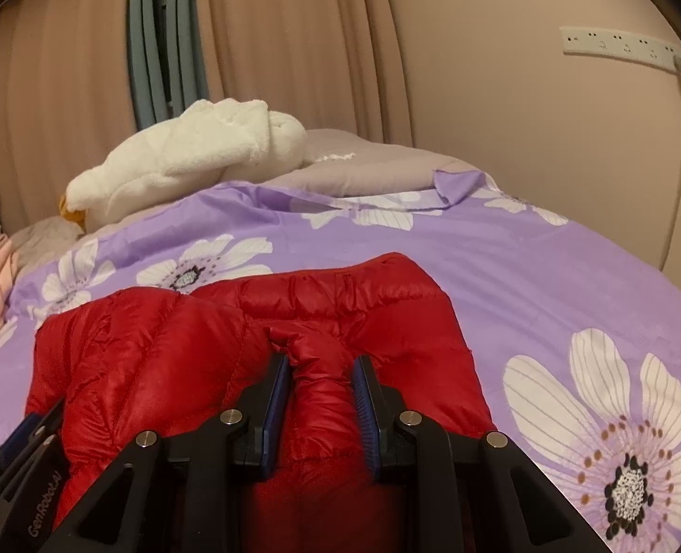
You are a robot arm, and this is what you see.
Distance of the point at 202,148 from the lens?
Maybe 0.416 m.
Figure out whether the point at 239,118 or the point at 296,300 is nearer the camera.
It's the point at 296,300.
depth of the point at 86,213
0.428 m from the camera.
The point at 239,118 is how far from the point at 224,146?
Roughly 0.080 m in a straight line.
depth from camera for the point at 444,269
0.254 m, roughly.
